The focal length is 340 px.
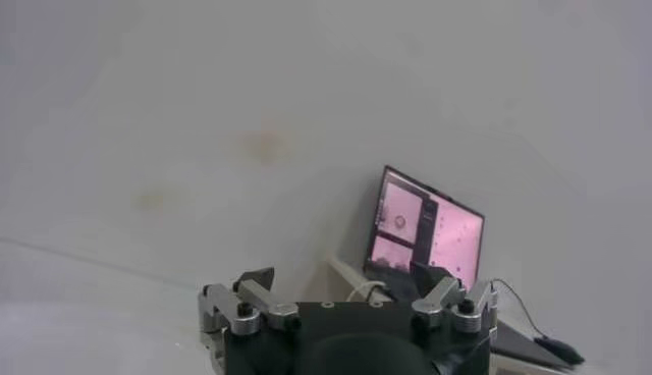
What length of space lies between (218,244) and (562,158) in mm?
1065

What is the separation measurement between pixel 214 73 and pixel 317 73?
0.701 feet

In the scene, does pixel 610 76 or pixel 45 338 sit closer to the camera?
pixel 45 338

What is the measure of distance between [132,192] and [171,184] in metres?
0.067

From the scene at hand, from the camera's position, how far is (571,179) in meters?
1.095

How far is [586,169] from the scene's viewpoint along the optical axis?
1.120 metres

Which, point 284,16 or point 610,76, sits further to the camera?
point 610,76

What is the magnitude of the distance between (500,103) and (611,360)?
119.0 centimetres

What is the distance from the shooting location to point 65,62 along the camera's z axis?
55.7 cm

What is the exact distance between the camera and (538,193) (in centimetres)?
104.2

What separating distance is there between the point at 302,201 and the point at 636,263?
1.450 metres

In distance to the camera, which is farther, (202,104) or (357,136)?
(357,136)

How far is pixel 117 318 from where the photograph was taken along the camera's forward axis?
0.453m

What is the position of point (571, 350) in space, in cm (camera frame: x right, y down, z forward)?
(53.7, 34.6, 73.6)

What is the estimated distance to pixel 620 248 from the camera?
50.47 inches

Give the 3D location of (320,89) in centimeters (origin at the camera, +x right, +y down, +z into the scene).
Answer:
(-1.8, -22.9, 73.4)

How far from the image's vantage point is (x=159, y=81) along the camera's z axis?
612mm

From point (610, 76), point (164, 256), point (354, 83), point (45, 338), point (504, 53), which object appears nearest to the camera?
point (45, 338)

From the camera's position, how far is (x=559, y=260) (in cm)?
113.7

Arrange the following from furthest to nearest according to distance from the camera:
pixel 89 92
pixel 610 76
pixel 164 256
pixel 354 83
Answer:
pixel 610 76 → pixel 354 83 → pixel 164 256 → pixel 89 92

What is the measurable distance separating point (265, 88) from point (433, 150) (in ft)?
1.485

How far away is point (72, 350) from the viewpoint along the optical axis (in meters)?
0.375

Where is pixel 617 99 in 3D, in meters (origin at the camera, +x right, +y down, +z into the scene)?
(0.983, -0.320, 1.128)
